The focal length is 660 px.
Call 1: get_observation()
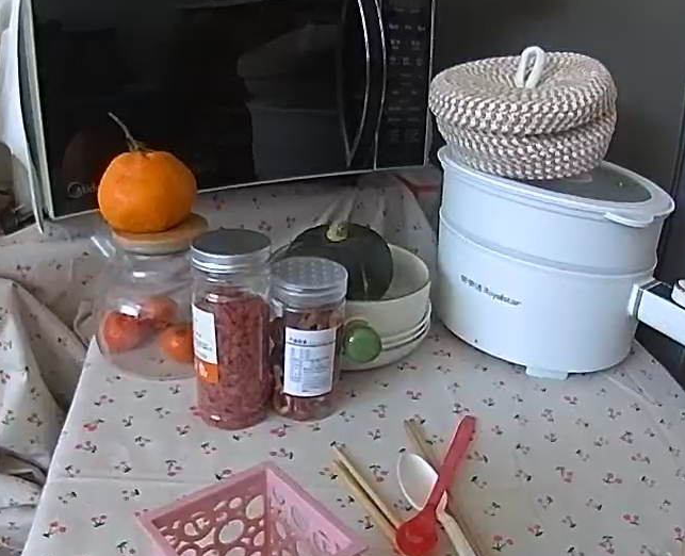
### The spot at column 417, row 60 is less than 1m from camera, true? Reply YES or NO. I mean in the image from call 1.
YES

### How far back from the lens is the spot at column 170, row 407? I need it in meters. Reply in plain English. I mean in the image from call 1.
I'd estimate 0.52m.

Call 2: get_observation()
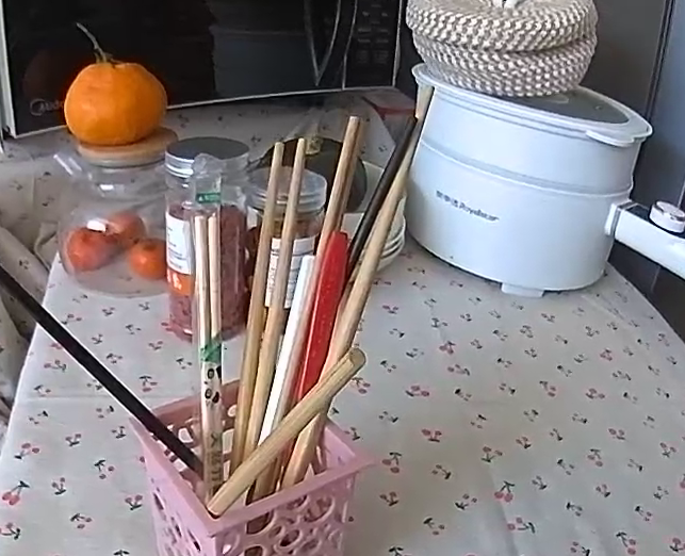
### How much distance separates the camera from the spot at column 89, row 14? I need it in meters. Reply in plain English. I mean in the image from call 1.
Maybe 0.55m.

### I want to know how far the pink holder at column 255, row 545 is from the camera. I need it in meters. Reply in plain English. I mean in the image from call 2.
Approximately 0.24m.

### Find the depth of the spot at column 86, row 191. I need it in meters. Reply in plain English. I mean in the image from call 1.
Close to 0.61m.

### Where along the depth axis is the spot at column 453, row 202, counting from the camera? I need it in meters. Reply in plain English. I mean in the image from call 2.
That's 0.60m.

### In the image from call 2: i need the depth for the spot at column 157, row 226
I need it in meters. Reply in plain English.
Its depth is about 0.56m.

